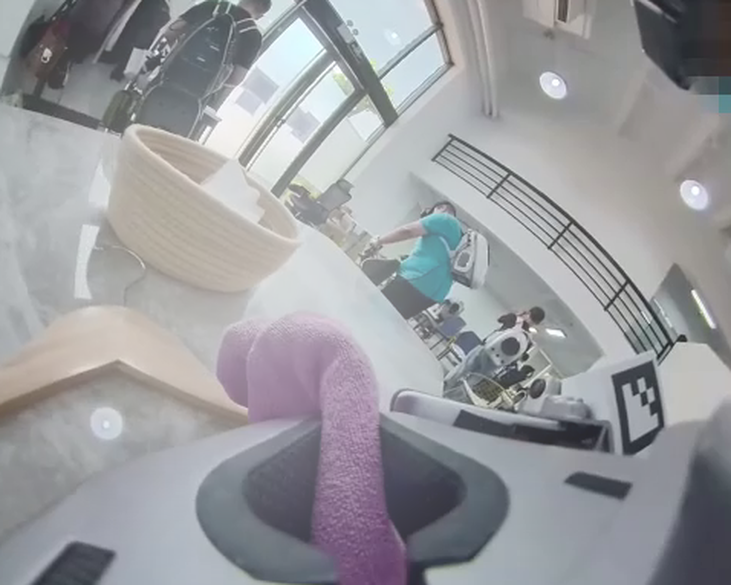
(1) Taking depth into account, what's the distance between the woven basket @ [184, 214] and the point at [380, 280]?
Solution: Around 171cm.
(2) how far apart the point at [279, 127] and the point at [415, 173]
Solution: Around 308cm.
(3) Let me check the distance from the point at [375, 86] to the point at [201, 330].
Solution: Around 441cm.
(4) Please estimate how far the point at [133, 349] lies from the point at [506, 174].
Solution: Around 551cm.
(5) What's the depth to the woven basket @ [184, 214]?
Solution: Around 14cm.
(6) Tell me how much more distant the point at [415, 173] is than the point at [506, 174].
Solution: Around 71cm.
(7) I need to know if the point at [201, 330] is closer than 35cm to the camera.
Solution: Yes.
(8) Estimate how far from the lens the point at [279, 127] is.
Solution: Around 272cm.
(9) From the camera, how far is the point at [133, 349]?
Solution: Around 10cm.
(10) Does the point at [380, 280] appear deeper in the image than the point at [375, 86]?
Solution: No.
